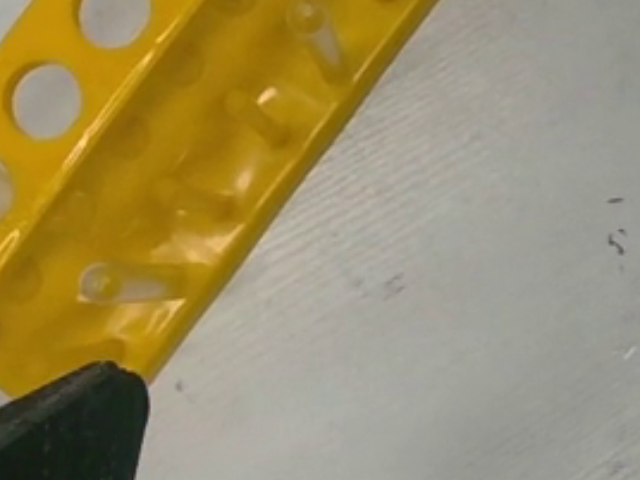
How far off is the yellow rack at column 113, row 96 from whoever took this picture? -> 30.1 cm
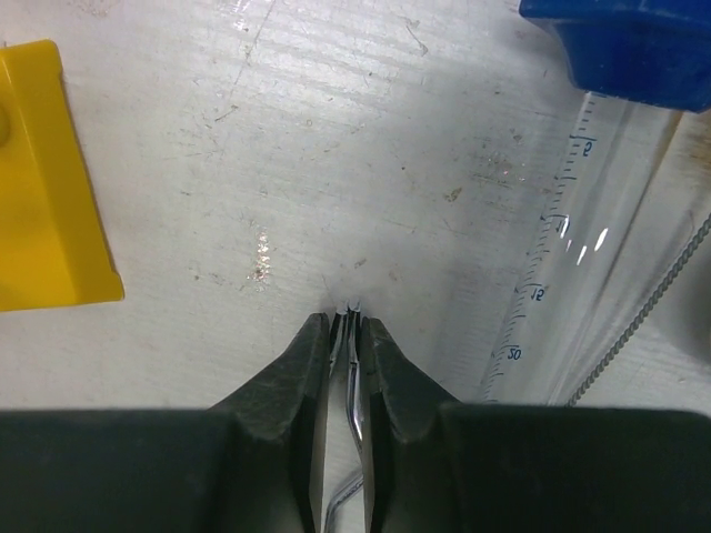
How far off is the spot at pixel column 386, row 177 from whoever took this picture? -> 13.7 cm
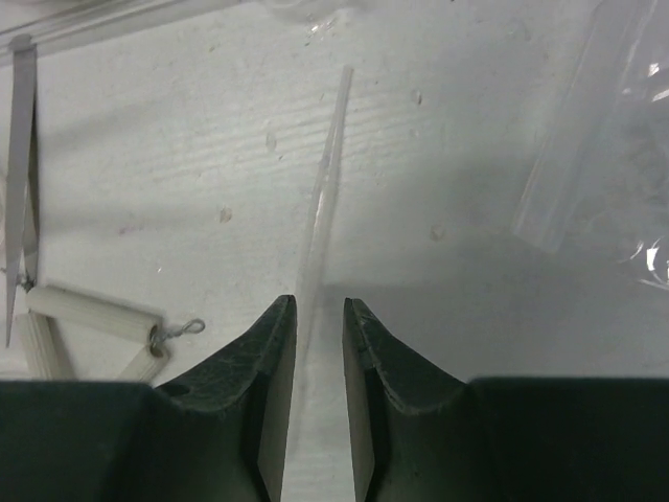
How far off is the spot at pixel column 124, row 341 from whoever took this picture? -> 18.6 cm
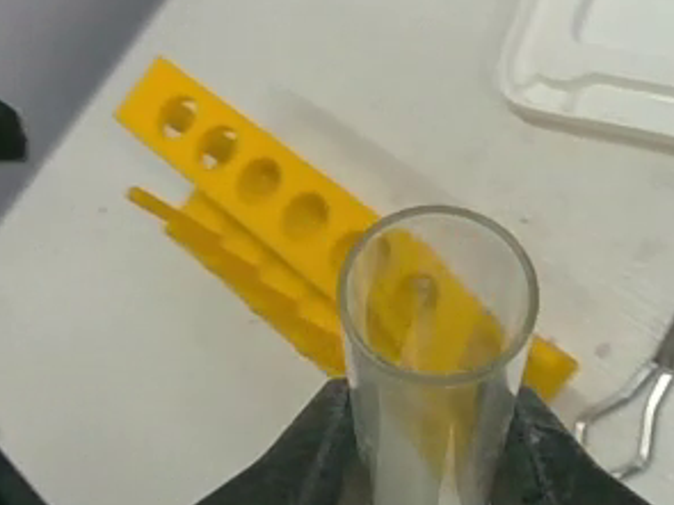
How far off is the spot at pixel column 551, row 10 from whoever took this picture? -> 50.1 cm
